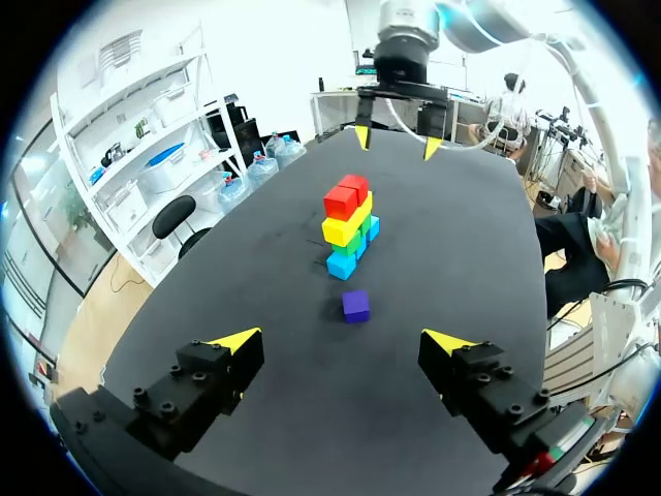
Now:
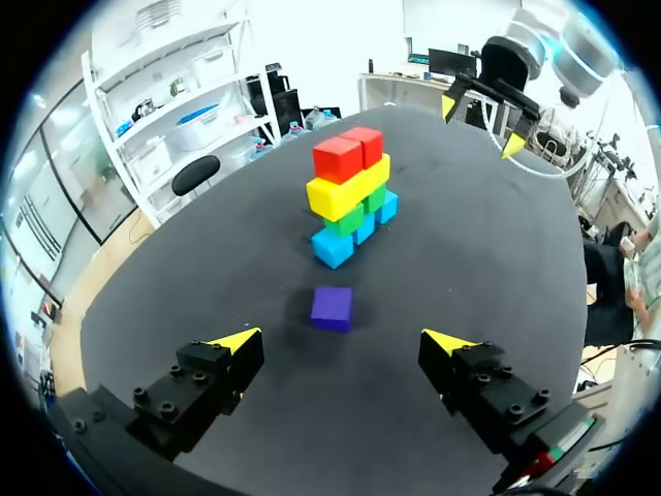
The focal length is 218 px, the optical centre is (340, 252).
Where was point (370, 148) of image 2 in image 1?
[361, 191]
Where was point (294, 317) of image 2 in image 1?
[327, 320]
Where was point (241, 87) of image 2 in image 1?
[201, 122]
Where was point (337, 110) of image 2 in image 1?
[295, 133]
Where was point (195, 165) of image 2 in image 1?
[172, 207]
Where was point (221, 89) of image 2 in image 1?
[185, 127]
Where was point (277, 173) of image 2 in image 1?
[271, 210]
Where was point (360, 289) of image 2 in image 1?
[370, 293]
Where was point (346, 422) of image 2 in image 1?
[386, 381]
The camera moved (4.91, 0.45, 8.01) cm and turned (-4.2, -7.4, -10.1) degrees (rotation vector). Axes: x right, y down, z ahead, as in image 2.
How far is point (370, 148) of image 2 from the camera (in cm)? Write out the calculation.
Same point in image 1: (361, 191)
Lens distortion: too large to triangulate
Depth by eye ≈ 17.6 cm
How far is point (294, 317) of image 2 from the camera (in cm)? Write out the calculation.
Same point in image 1: (327, 320)
Lens distortion: small
Corrected for the turn = (327, 320) rotated by (4.2, 7.4, 10.1) degrees = (345, 302)
Disparity in x = 345 - 294 = 51 px
Pixels from centre = 345 - 340 = 5 px
Depth = (focal length * move right - pixels from centre * move ahead) / disparity = (218 * 4.91 - 5 * 8.01) / 51 = (1070.38 - 40.05) / 51 = 1030.33 / 51 = 20.2 cm
